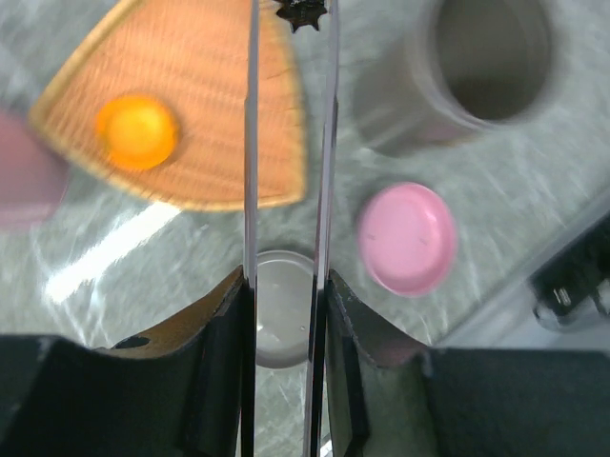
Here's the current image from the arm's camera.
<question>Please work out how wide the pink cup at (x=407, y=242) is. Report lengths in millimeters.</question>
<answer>104 millimeters.</answer>
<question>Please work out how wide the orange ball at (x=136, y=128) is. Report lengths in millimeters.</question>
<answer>61 millimeters.</answer>
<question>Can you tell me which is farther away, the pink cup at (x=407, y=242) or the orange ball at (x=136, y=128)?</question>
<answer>The pink cup.</answer>
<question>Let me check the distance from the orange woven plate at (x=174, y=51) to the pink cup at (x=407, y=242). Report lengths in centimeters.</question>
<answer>29.4 centimeters.</answer>
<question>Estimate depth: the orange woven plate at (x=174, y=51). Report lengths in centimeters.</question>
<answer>33.6 centimeters.</answer>
